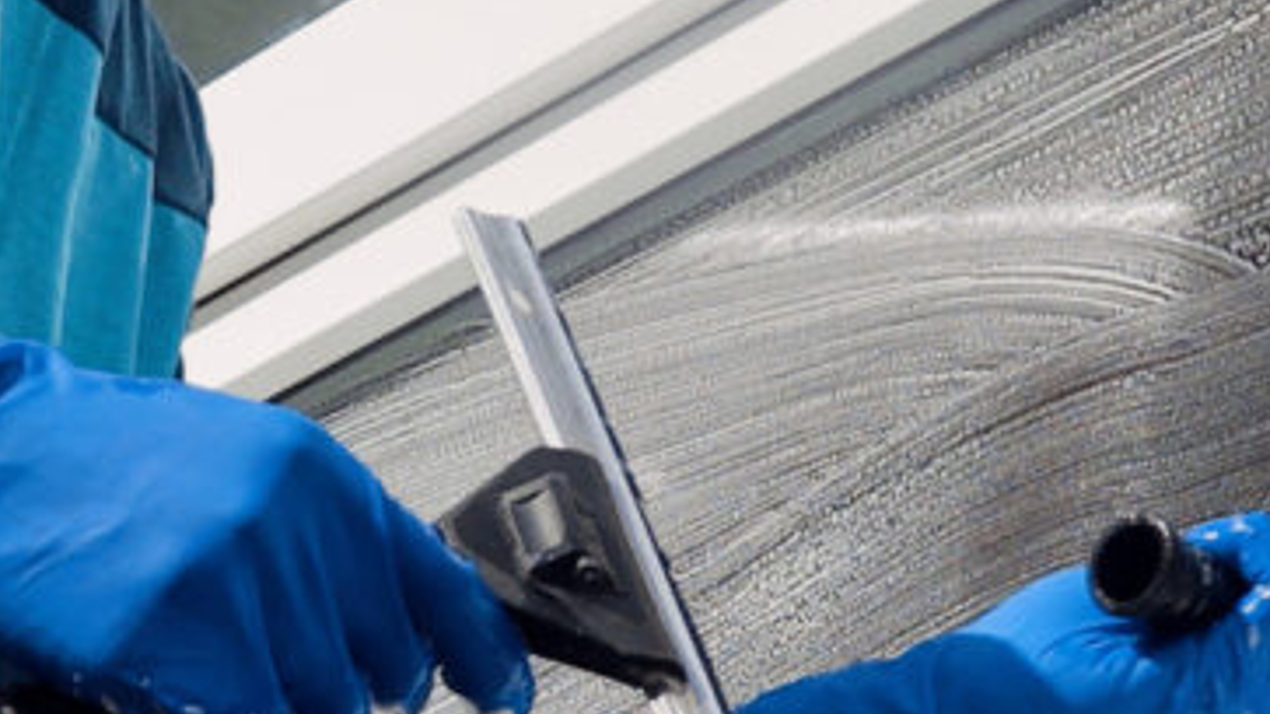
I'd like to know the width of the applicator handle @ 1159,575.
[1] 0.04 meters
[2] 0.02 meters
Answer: 1
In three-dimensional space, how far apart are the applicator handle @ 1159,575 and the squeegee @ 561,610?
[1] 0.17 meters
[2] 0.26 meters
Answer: 2
